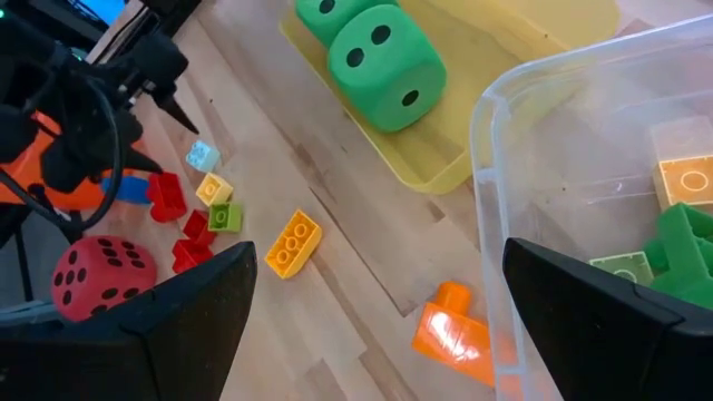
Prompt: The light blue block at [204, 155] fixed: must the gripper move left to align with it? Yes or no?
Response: yes

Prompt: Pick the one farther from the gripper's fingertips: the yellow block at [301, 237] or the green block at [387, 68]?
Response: the yellow block

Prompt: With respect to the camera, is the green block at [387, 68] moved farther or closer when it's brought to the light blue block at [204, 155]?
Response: farther

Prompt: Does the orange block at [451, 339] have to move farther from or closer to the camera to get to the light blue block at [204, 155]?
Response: farther

